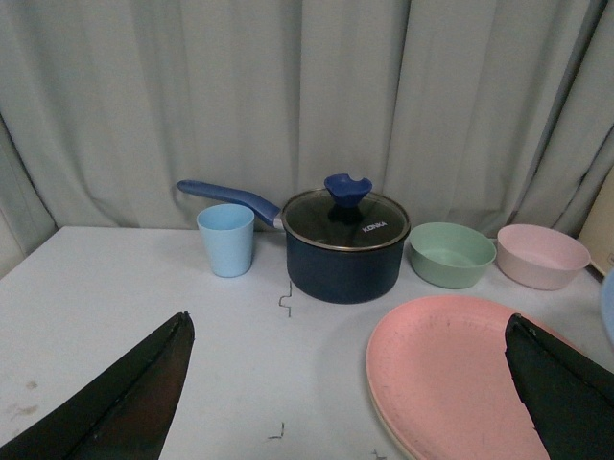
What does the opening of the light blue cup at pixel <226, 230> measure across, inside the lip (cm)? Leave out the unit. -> 6.8
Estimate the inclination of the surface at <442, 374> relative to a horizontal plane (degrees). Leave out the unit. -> 1
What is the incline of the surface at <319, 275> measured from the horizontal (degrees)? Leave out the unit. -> 85
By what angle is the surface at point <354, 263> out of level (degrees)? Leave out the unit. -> 83
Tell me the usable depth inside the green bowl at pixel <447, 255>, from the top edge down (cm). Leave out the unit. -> 4.3
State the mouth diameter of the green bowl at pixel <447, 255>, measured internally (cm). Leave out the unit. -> 10.9
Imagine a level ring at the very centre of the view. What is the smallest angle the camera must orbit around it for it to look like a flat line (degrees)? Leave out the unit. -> 30
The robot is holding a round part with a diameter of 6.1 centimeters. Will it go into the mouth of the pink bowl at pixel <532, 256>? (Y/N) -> Y
